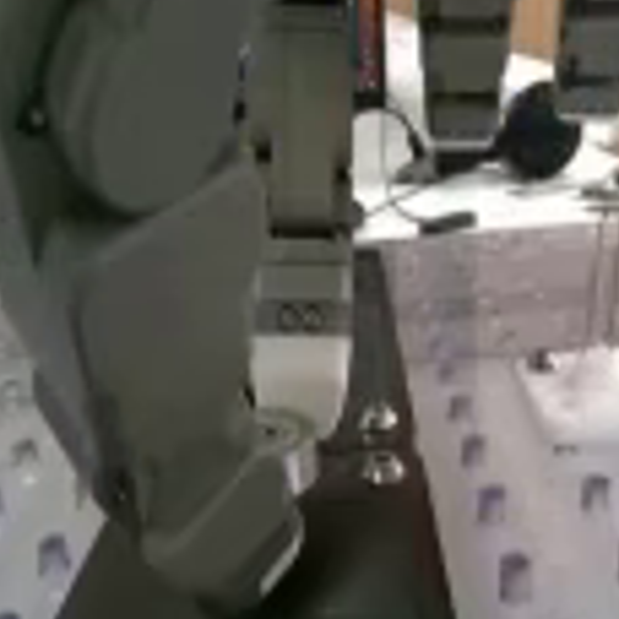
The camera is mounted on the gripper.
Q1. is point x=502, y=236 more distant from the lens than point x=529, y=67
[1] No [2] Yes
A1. 1

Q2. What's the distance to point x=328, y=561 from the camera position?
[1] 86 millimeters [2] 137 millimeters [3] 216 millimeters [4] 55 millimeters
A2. 2

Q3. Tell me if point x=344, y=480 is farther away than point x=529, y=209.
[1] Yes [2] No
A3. 2

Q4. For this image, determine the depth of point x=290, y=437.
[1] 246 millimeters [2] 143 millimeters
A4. 2

